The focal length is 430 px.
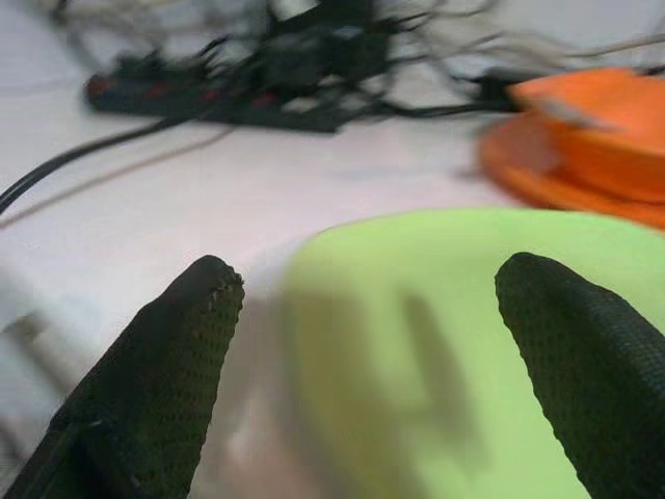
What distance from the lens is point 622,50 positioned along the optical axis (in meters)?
0.437

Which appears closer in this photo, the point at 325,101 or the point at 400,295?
the point at 400,295

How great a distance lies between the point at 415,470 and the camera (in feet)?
0.406

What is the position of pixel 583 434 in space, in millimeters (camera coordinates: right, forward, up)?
(41, 69, -29)

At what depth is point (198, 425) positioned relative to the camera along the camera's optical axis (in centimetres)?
7.3

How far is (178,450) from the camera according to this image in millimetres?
65

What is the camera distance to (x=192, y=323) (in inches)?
2.83

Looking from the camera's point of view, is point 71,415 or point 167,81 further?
point 167,81

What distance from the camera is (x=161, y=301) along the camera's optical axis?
0.080m

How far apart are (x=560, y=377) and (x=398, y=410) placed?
0.068 meters

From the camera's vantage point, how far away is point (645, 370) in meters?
0.060

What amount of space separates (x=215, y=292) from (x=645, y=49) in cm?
53.3

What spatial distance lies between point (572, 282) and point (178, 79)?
396 mm

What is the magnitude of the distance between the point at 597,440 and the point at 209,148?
1.157 ft

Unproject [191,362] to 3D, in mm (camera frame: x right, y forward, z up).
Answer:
(-25, 72, -18)

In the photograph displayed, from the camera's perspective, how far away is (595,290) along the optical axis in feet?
0.251

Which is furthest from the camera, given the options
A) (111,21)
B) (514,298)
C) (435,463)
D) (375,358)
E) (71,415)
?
(111,21)

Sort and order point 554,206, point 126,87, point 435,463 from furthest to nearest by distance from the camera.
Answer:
point 126,87, point 554,206, point 435,463

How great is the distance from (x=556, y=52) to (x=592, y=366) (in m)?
0.522

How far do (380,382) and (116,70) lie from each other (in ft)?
1.311

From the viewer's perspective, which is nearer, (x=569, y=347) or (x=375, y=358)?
(x=569, y=347)

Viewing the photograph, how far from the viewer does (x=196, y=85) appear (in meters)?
0.379

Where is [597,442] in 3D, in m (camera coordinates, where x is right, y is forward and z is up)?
(0.041, 0.065, -0.029)
